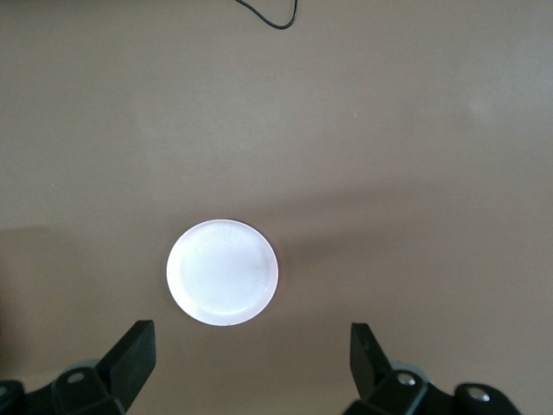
Query: In which lateral direction, left or right, does the plate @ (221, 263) sit relative to the gripper?
Result: left
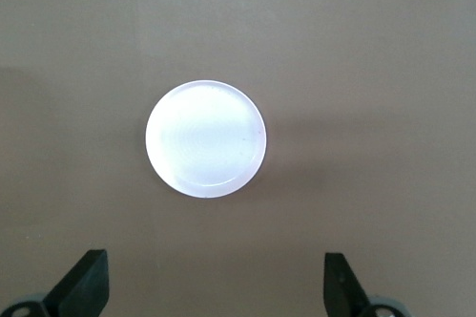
Query: In which lateral direction, left or right, does the plate @ (205, 137) sit relative to the gripper?
Result: left
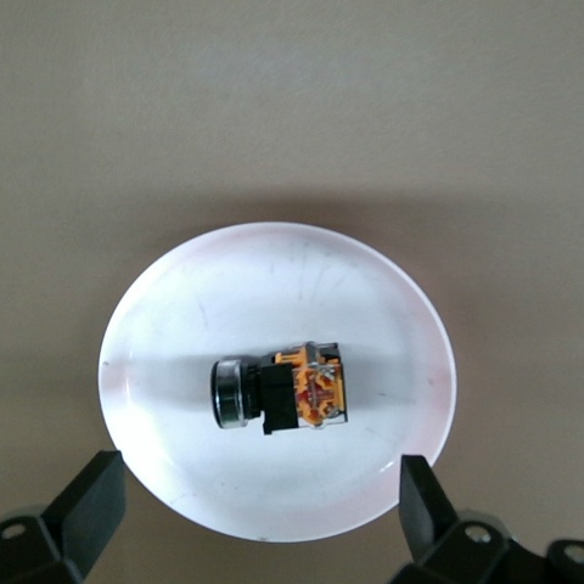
Query: In which lateral direction, left or right, does the plate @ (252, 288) sit relative to the gripper?
Result: left
